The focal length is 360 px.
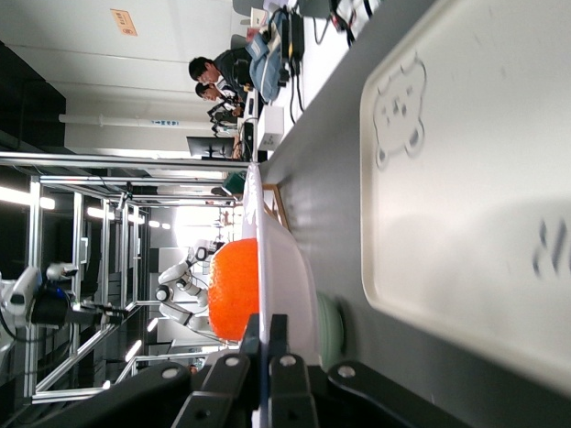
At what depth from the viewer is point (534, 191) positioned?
208 millimetres

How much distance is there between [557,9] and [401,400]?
0.23 metres

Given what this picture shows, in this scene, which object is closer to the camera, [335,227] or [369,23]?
[369,23]

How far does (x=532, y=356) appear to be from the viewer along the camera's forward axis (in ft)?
0.68

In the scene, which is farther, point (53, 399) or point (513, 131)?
point (53, 399)

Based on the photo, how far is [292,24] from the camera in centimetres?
90.5

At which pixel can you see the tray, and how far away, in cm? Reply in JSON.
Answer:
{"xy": [475, 177], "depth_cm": 25.8}

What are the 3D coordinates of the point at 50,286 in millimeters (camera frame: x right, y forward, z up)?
(-493, 737, -152)

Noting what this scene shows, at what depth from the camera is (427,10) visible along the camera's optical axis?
1.088 feet

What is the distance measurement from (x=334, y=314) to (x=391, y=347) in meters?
0.15

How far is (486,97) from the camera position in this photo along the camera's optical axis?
24.9 centimetres

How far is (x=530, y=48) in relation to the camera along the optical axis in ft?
0.70

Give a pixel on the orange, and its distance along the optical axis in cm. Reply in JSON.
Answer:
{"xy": [234, 289], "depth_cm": 20.8}

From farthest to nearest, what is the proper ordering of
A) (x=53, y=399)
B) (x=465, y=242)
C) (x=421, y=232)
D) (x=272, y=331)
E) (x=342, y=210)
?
(x=53, y=399)
(x=342, y=210)
(x=421, y=232)
(x=465, y=242)
(x=272, y=331)

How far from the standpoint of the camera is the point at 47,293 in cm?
72.6

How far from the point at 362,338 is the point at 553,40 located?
0.37 metres

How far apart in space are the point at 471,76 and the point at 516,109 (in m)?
0.06

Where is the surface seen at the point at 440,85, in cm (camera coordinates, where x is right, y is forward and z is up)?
(13.3, 30.2, 11.0)

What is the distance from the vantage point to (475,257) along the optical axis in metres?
0.25
